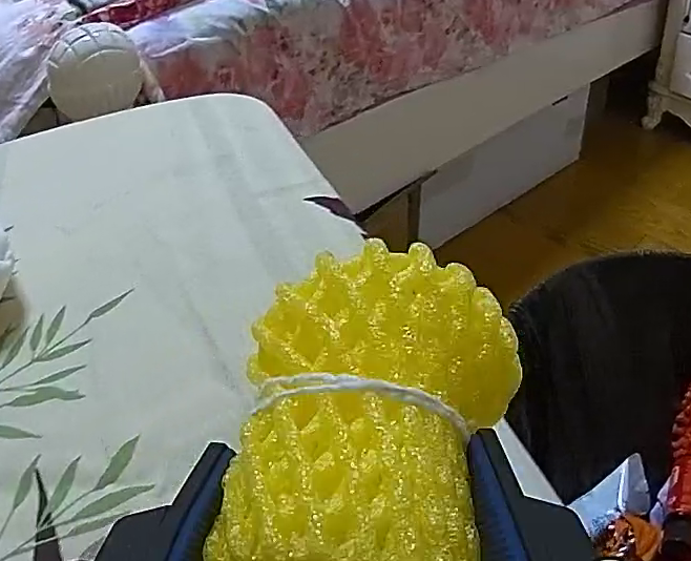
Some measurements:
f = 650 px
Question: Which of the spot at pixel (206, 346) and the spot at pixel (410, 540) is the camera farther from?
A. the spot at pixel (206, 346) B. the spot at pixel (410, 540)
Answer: A

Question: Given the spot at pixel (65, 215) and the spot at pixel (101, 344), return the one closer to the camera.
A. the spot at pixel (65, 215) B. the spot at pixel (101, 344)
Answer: B

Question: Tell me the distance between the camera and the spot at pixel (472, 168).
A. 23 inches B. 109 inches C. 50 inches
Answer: C

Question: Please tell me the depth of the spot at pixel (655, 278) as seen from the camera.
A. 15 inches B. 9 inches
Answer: A

